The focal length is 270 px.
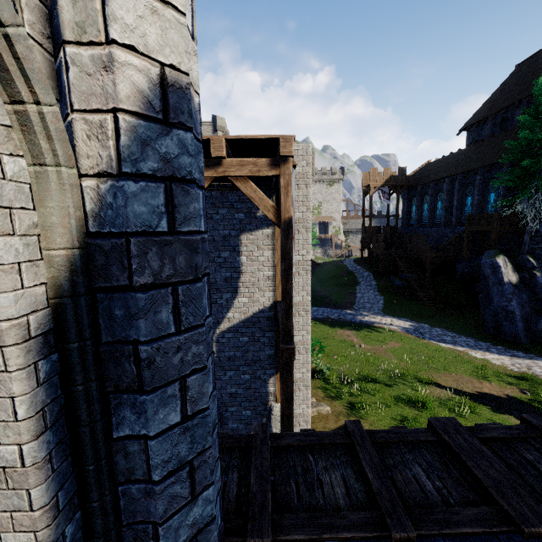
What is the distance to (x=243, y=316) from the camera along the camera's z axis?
9938 mm

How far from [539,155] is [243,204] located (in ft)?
73.7

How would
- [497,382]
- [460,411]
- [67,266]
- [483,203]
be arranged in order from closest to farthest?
[67,266], [460,411], [497,382], [483,203]

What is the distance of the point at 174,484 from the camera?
4.65ft

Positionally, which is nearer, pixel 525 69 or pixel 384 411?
pixel 384 411

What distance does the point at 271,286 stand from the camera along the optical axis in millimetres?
9789

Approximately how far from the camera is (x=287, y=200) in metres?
5.57

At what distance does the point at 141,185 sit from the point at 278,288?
8664 mm

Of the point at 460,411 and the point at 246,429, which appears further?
the point at 460,411

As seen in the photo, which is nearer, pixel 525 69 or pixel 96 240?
pixel 96 240

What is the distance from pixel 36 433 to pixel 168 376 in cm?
50

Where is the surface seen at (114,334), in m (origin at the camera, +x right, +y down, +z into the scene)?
(-0.71, 0.29, 1.24)

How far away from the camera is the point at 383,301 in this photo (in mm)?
28672

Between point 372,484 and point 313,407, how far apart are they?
10601 mm

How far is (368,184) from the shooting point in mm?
38375

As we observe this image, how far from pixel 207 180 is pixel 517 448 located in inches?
234

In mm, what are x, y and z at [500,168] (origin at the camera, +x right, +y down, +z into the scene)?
(21318, -9496, 25219)

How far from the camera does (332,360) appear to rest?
17031mm

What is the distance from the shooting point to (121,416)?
130 cm

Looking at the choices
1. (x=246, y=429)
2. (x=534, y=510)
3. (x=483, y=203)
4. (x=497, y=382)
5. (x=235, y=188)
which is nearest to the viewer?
(x=534, y=510)

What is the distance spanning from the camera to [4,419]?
99 cm

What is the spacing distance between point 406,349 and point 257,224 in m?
14.9

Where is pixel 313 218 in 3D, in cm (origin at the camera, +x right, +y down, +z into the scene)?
(1136, -1406, 7200)
